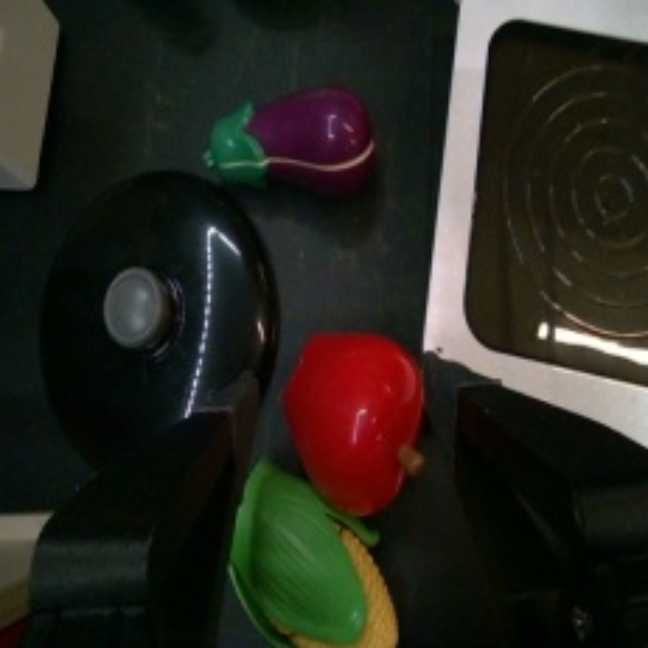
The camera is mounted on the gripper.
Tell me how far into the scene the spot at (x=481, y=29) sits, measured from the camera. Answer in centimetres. 18.7
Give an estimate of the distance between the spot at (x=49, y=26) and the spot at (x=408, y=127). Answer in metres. 0.184
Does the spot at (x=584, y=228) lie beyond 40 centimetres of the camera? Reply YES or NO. NO.
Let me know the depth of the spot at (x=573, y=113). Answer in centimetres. 18.3
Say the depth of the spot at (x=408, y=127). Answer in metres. 0.211
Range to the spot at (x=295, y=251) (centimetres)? 20.7
